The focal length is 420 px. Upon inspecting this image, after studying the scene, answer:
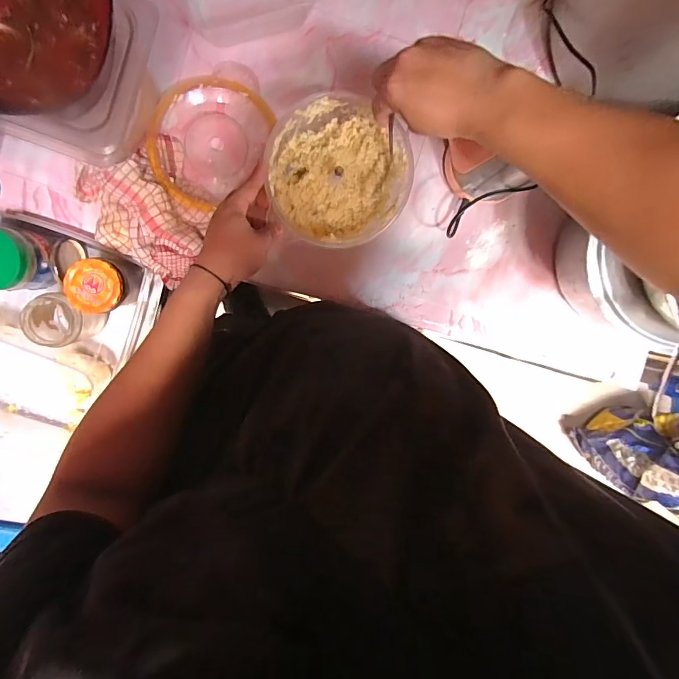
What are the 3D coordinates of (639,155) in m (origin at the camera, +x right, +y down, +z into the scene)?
(0.181, -0.114, 0.272)

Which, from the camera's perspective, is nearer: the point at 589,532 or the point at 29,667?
the point at 29,667

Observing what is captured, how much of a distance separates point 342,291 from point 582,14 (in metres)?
0.438

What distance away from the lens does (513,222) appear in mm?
628

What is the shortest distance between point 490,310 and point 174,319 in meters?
0.464

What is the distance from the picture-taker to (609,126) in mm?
282

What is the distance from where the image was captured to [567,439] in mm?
1607

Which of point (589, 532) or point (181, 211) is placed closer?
point (589, 532)

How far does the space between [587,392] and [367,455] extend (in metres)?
1.527

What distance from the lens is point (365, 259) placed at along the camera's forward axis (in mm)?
613

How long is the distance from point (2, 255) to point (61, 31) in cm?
24.3

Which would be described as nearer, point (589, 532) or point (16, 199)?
point (589, 532)

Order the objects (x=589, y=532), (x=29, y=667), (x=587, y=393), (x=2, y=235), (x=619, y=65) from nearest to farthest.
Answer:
1. (x=29, y=667)
2. (x=589, y=532)
3. (x=2, y=235)
4. (x=619, y=65)
5. (x=587, y=393)

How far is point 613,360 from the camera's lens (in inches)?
27.00

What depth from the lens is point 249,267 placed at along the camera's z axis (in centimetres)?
42.8

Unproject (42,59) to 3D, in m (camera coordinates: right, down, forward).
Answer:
(-0.289, -0.272, 0.373)

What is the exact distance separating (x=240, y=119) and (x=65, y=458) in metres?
0.461

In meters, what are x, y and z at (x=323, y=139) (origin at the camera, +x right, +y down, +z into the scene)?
(-0.022, -0.259, 0.533)

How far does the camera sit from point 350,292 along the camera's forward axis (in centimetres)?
61.3

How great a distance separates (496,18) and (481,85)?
1.163 ft

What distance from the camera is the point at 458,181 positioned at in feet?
1.922

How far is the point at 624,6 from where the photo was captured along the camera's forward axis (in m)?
0.472

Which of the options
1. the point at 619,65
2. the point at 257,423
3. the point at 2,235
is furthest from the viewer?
the point at 619,65
